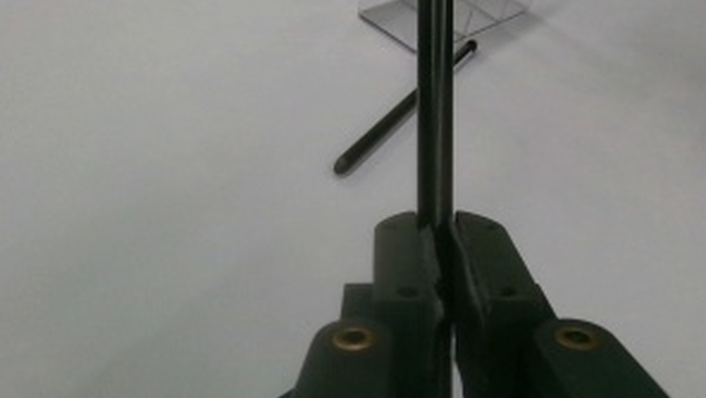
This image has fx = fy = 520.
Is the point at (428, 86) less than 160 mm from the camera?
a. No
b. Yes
b
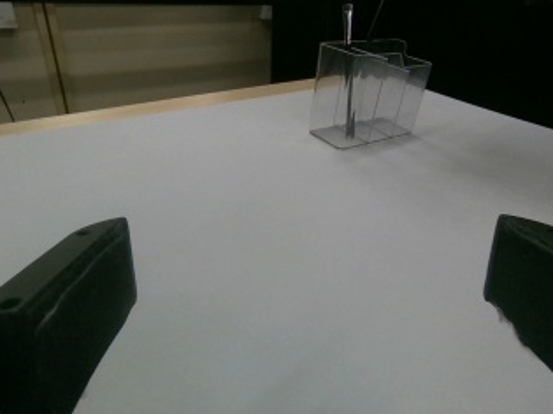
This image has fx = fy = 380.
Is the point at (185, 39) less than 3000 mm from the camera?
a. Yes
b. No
a
